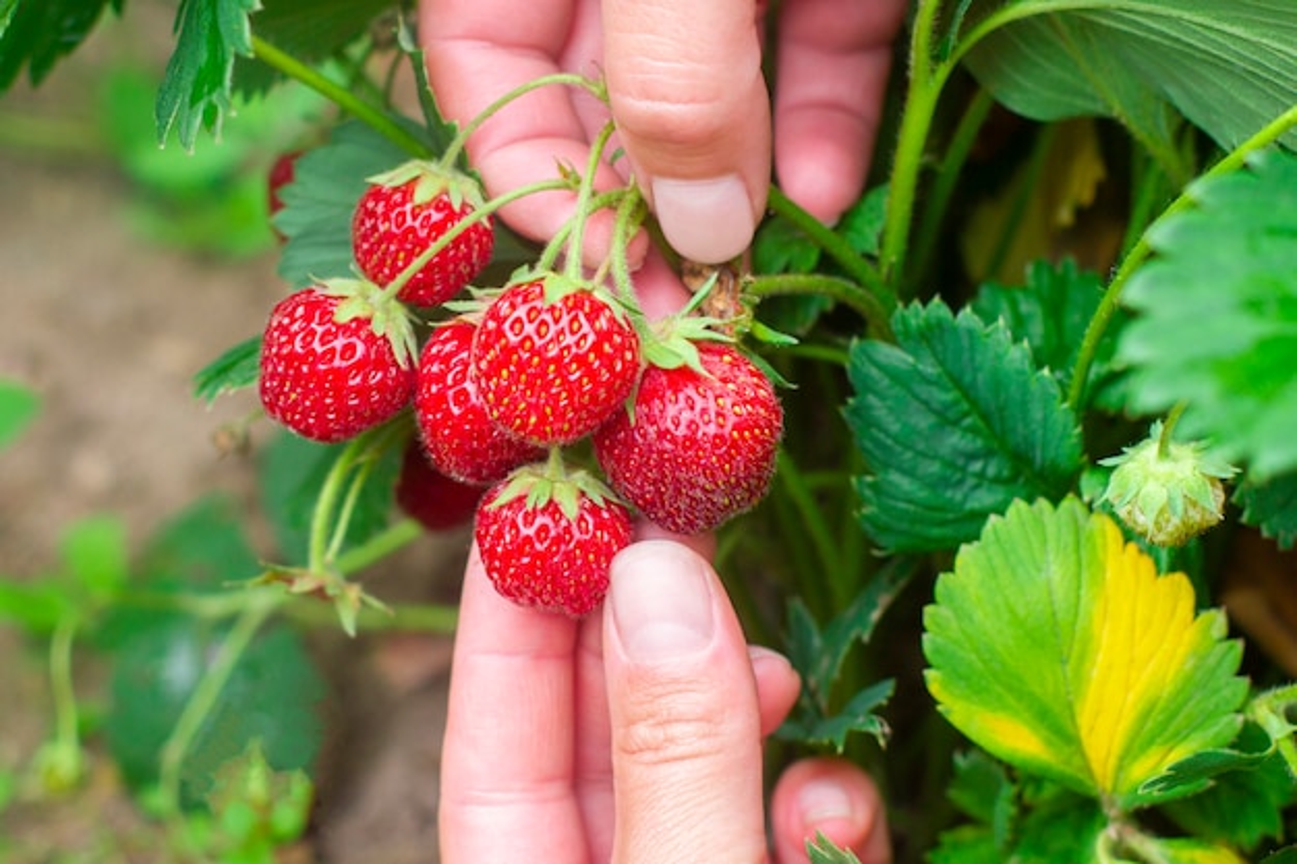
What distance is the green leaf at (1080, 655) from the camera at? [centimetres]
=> 28.6 centimetres.
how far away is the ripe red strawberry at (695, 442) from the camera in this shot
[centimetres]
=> 27.3 centimetres.
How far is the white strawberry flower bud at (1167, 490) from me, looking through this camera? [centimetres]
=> 26.5 centimetres.
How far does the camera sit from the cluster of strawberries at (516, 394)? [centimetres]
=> 26.8 centimetres.
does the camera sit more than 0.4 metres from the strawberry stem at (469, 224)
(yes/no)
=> No.
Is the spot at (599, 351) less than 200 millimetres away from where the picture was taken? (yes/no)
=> No.
